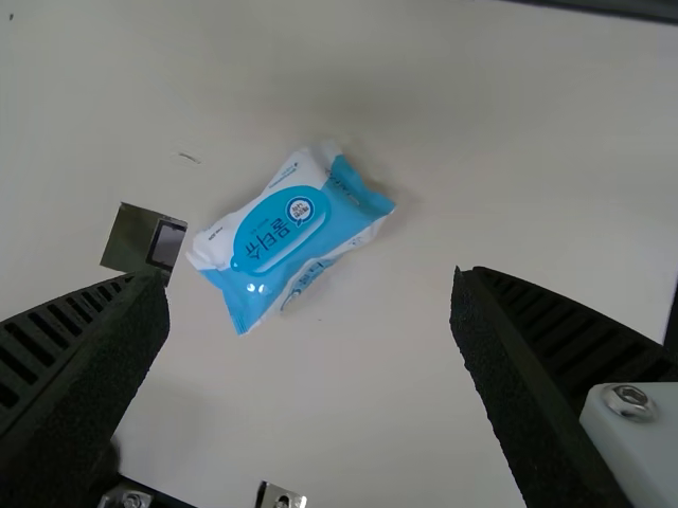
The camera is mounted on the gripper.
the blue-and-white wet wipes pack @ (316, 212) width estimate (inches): 3.0
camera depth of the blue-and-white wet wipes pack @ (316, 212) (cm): 29.3
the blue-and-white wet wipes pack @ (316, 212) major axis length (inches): 5.4
